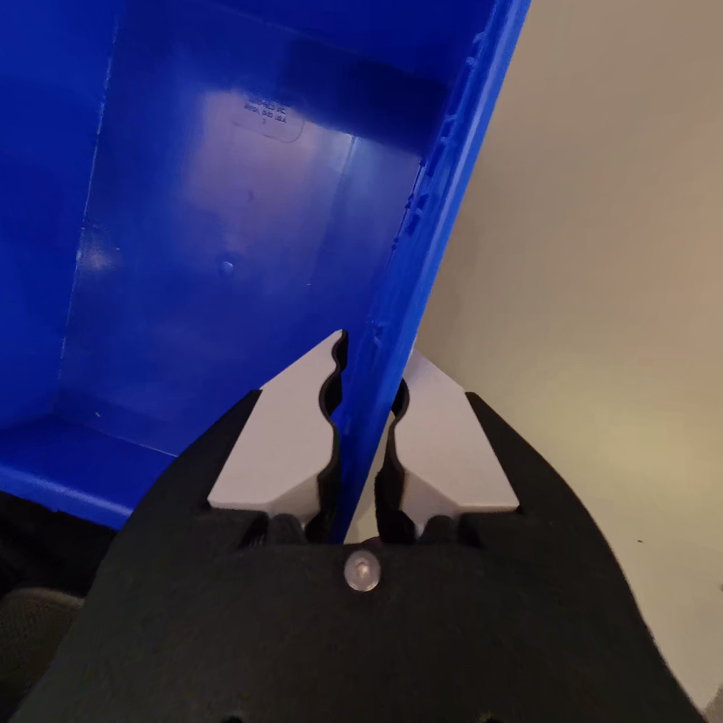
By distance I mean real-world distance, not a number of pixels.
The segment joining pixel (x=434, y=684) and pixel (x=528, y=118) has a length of 0.227 meters.
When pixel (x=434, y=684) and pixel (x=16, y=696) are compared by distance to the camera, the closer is pixel (x=434, y=684).
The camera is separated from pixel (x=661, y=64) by 0.154 meters.
